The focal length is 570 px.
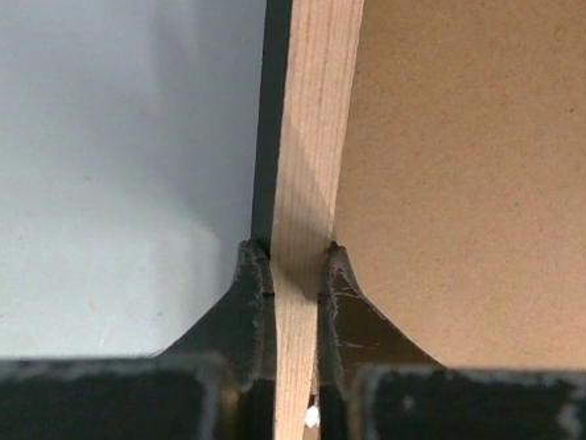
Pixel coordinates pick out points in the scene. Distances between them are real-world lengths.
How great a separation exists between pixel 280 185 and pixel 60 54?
0.055m

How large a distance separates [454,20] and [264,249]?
0.074 meters

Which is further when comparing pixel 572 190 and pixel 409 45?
pixel 572 190

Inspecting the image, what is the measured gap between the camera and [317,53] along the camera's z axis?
0.115m

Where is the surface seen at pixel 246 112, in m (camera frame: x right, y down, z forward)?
(-0.011, -0.026, 0.138)

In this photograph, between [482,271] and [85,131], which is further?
[482,271]

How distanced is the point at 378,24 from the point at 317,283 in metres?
0.064

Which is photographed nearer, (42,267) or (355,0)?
(355,0)

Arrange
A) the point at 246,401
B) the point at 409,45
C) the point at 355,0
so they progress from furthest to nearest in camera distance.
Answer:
1. the point at 409,45
2. the point at 355,0
3. the point at 246,401

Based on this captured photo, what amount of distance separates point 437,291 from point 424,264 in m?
0.013

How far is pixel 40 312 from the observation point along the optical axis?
14.9 cm

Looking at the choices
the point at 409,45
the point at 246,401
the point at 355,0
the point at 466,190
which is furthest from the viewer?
the point at 466,190

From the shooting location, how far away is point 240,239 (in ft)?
0.511

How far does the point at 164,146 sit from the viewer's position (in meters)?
0.137

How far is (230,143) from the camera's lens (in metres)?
0.141

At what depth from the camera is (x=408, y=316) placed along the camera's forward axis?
185mm

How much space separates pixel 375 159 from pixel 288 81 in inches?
1.73

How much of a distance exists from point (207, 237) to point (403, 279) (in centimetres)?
6.3

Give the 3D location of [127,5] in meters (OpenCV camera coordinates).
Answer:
(-0.035, -0.045, 0.119)

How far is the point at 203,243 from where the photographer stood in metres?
0.153

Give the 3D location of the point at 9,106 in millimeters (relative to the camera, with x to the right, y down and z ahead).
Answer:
(-61, -25, 122)

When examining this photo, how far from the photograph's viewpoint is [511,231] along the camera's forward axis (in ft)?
0.589

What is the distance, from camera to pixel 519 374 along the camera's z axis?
0.034 meters
